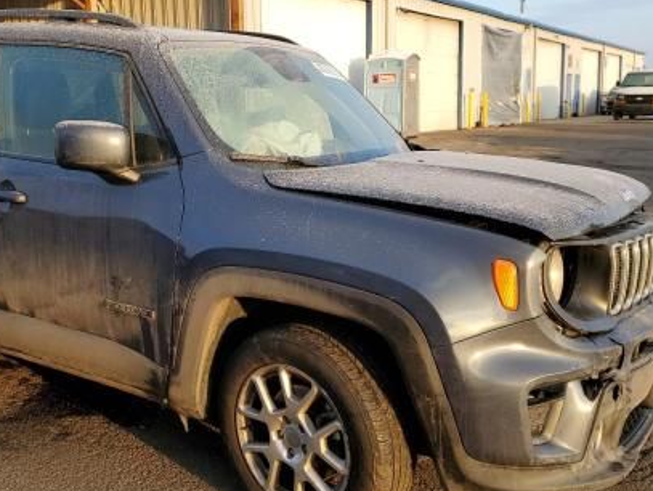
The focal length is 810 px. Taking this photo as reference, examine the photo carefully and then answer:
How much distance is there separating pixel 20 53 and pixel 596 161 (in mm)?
14396

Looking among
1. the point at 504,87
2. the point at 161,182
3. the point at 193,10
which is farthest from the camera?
the point at 504,87

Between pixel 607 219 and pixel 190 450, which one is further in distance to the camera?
pixel 190 450

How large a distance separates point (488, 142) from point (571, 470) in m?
20.0

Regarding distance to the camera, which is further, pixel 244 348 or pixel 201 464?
pixel 201 464

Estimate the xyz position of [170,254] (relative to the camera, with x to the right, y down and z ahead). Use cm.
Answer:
(-59, 3, 303)

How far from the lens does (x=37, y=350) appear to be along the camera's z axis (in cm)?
355

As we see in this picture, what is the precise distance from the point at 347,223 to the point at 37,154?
1.61 meters

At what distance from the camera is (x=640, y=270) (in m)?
3.03

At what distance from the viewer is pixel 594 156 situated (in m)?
17.6

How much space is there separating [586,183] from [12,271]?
2486 mm

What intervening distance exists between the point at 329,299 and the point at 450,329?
412mm

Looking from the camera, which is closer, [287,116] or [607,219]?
[607,219]

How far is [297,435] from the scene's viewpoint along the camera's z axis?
286 centimetres

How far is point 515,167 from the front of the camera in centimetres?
349

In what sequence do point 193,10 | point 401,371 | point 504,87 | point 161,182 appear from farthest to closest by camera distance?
1. point 504,87
2. point 193,10
3. point 161,182
4. point 401,371

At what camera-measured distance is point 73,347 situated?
11.1 ft

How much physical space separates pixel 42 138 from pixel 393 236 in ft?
5.88

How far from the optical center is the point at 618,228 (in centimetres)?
309

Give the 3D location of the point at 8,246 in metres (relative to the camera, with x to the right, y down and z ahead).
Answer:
(-1.43, 0.00, 3.54)

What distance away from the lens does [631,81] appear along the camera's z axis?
1385 inches

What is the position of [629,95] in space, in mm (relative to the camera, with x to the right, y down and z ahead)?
(12308, -6090, 34301)

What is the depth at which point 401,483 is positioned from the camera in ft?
8.94
